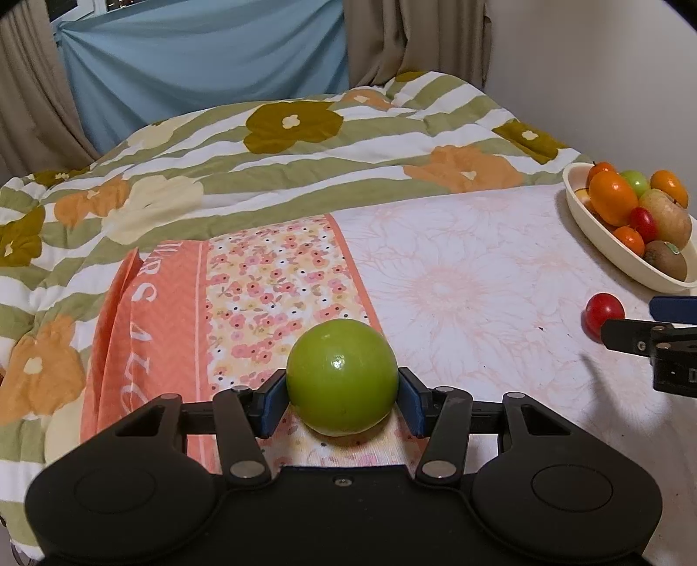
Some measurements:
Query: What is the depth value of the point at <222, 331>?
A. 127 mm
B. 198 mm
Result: B
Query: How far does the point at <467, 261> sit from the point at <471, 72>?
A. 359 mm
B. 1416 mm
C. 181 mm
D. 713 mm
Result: B
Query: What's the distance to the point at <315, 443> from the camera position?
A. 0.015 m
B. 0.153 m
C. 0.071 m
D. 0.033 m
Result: B
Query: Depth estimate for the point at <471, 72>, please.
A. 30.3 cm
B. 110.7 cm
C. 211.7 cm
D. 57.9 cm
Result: B
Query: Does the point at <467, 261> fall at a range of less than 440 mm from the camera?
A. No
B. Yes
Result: B
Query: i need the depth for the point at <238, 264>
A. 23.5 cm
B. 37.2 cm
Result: A
